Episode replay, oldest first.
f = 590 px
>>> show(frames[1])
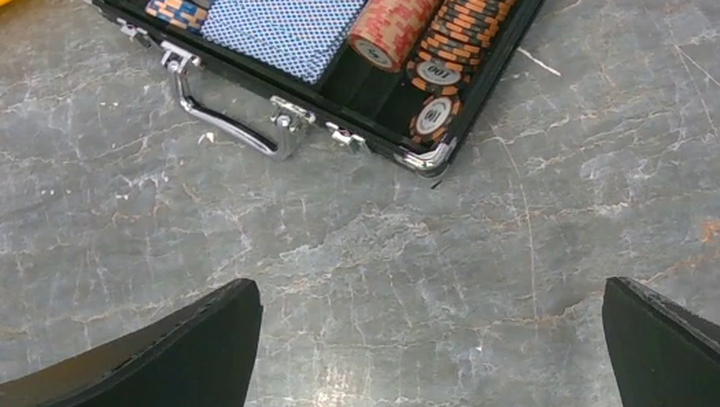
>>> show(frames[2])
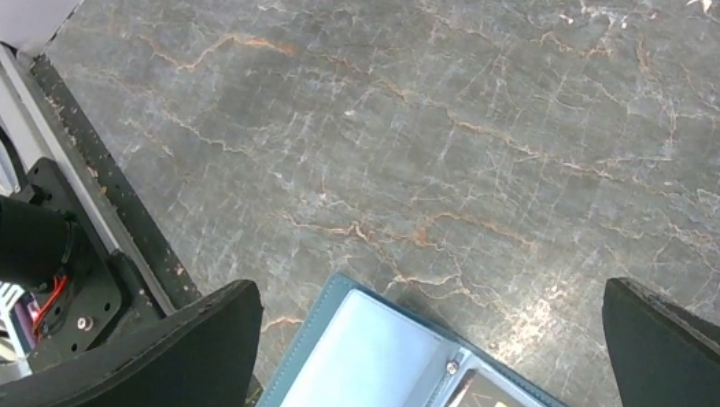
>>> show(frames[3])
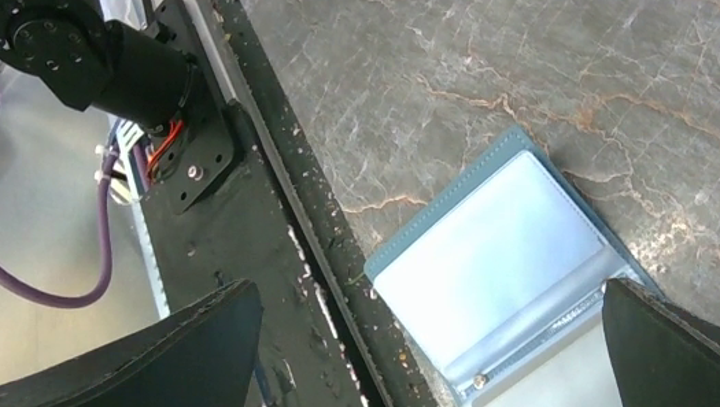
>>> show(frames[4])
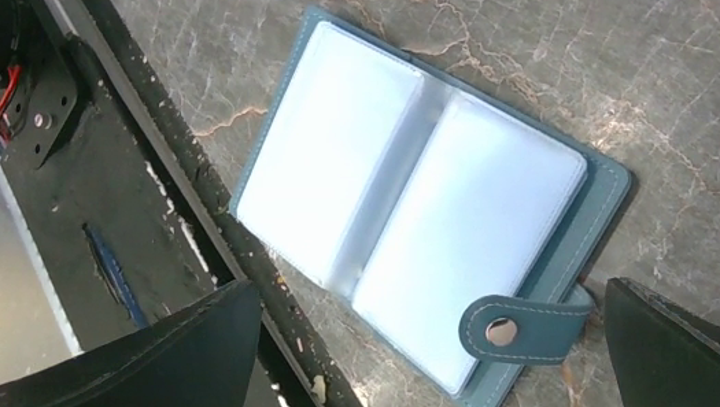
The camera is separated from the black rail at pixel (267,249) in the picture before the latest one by 37.6 cm.
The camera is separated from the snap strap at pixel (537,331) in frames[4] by 17.2 cm.
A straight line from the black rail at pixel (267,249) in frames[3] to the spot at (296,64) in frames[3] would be 12.6 cm long.
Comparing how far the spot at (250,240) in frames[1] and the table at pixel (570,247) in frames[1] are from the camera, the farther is the spot at (250,240) in frames[1].
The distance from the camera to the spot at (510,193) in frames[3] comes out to 24.6 cm.
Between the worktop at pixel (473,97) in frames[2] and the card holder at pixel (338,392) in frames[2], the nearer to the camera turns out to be the card holder.
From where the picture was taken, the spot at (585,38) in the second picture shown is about 32.4 cm away.
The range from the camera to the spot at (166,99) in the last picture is 35.0 cm.
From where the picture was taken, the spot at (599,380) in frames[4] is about 18.6 cm away.
